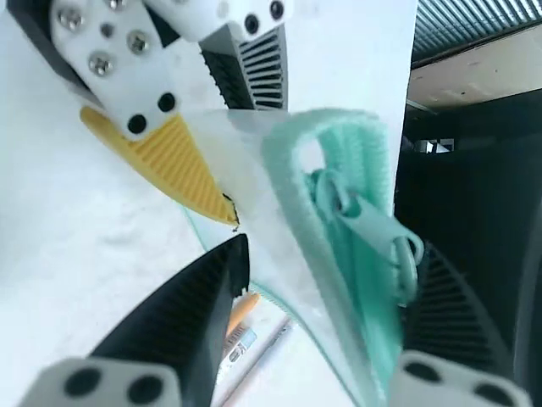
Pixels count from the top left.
If I'm looking through this camera, how far away is the surface at (80, 324) (millimetres)? A rough figure will do. Tell me briefly. Looks like 218 millimeters.
Taking depth into account, what's the distance between the surface at (96, 266) and the surface at (95, 234) (millimetres)? A rough figure will do. Tell me briefly. Best guess: 19 millimeters.
Roughly how far is the surface at (41, 313) from the surface at (107, 387) in the actual scene (millimetres)? A rough figure will do. Tell me briefly. Looks like 162 millimeters.
